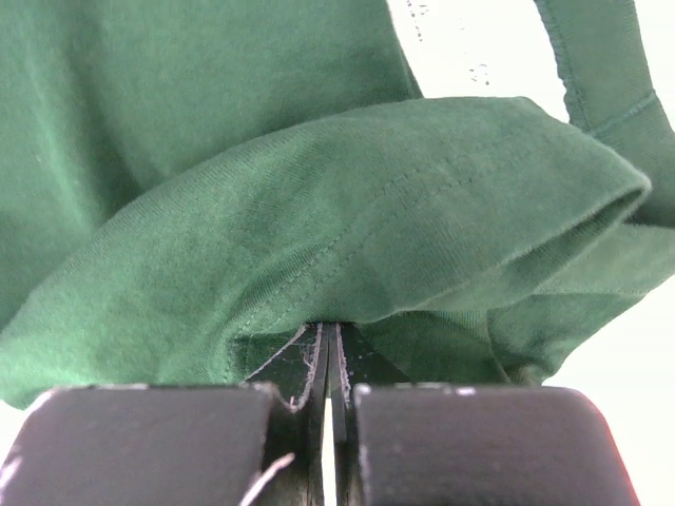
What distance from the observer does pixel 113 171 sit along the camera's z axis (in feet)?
0.516

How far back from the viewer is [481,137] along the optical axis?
5.13 inches

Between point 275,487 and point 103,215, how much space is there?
153mm

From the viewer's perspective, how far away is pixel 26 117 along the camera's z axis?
5.84 inches

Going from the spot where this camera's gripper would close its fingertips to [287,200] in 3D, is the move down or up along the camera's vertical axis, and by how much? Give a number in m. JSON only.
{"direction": "up", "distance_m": 0.038}

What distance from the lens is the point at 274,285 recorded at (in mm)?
138

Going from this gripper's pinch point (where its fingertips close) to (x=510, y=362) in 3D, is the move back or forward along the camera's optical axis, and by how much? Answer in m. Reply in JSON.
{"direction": "forward", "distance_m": 0.020}

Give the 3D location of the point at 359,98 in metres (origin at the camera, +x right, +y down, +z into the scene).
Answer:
(0.008, -0.055, 0.144)

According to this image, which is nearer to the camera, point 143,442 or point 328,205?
point 143,442

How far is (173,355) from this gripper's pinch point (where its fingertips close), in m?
0.063

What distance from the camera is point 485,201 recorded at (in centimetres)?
12.7

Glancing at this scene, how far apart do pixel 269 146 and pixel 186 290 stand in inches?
2.31

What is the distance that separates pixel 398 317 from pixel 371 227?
0.043 metres

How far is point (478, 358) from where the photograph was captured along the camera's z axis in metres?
0.164

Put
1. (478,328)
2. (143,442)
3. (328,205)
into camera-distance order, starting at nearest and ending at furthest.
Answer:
(143,442) → (328,205) → (478,328)

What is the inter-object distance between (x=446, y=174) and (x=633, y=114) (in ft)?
0.252

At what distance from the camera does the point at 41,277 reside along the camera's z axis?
170 mm

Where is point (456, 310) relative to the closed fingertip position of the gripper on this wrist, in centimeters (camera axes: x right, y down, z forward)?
(4.6, 0.0, 0.1)

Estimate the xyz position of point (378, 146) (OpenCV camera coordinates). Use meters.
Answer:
(0.013, -0.034, 0.128)

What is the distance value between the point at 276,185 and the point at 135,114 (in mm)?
62

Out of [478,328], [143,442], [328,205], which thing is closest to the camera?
[143,442]

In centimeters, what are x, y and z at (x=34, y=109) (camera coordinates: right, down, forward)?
(-10.9, -5.2, 14.7)

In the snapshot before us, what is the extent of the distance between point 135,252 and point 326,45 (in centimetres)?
9.7

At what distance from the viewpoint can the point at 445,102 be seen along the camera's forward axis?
135 millimetres

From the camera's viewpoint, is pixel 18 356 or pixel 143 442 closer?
pixel 143 442

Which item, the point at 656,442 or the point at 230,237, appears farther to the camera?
the point at 656,442

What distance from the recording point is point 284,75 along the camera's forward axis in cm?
14.1
